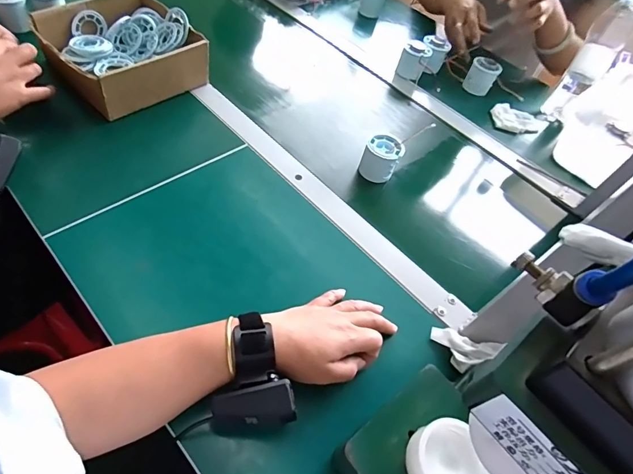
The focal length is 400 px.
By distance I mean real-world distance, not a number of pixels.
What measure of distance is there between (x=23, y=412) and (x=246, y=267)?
0.26 meters

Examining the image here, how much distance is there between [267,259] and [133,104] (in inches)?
12.63

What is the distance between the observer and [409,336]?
18.35 inches

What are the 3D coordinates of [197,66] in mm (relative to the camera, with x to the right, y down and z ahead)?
(-189, -268, 619)

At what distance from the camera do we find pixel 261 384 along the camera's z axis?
0.34m

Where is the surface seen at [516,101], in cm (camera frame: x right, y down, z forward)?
(39.1, -26.7, 81.6)

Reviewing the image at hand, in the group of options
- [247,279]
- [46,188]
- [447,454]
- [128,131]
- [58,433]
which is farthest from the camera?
[128,131]

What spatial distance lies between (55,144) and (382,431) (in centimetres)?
55.8

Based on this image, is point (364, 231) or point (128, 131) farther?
point (128, 131)

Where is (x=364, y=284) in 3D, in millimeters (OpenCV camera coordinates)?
(58, 58, 498)

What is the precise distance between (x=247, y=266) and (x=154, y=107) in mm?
315

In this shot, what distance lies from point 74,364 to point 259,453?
182 millimetres

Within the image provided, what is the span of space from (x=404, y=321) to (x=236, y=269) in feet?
0.68

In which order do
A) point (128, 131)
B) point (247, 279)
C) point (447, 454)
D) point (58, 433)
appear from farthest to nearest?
1. point (128, 131)
2. point (247, 279)
3. point (447, 454)
4. point (58, 433)

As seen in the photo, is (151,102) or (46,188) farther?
(151,102)

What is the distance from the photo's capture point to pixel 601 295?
0.17m

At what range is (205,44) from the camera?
617mm

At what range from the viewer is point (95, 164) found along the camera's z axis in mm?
582

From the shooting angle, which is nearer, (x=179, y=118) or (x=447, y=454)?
(x=447, y=454)

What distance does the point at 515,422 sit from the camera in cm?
18.3

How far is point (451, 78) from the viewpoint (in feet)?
2.84

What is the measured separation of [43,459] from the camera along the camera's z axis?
0.27m

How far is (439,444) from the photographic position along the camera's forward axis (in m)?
0.34
